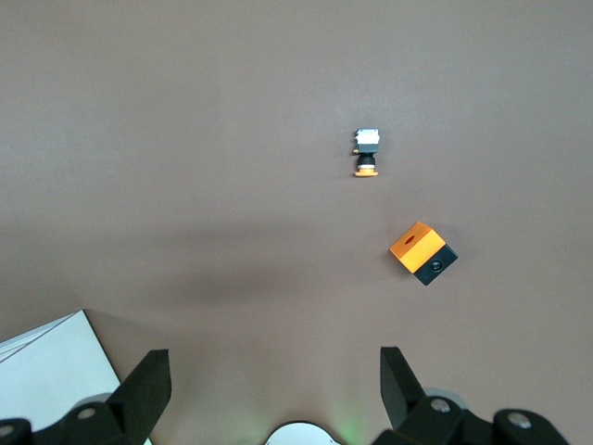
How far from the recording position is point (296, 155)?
0.620m

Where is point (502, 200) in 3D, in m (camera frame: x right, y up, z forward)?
(0.357, 0.041, 0.624)

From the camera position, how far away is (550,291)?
0.651 metres

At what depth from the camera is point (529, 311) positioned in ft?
2.162

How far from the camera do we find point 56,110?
61.8cm

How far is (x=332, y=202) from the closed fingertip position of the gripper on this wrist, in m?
0.485

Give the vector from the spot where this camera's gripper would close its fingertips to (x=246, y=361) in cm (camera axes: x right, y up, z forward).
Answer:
(-8.9, -20.6, 52.9)

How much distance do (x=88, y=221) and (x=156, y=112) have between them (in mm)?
236

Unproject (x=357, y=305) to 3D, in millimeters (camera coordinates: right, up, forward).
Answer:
(109, -151, 666)

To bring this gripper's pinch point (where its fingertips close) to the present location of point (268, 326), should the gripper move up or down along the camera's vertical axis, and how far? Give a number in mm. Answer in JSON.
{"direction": "down", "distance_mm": 135}

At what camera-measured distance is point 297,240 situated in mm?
647

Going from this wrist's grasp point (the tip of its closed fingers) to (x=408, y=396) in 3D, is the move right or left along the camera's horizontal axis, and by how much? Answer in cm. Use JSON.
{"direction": "right", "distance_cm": 4.6}

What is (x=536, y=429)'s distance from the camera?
92mm

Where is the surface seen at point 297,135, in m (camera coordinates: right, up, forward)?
(-0.001, 0.151, 0.615)

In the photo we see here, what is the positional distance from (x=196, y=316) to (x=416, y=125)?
526 millimetres

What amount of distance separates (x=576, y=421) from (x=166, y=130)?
3.118 feet

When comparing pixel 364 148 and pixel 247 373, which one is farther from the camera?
pixel 247 373

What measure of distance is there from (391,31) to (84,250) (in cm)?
66.3

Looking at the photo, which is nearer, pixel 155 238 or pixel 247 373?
pixel 155 238

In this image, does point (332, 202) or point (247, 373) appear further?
point (247, 373)

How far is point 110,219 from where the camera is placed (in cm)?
65.0

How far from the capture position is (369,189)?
0.627 m

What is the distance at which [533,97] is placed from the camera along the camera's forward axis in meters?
0.592

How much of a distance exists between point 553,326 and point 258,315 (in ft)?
1.809

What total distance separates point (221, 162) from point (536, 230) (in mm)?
570
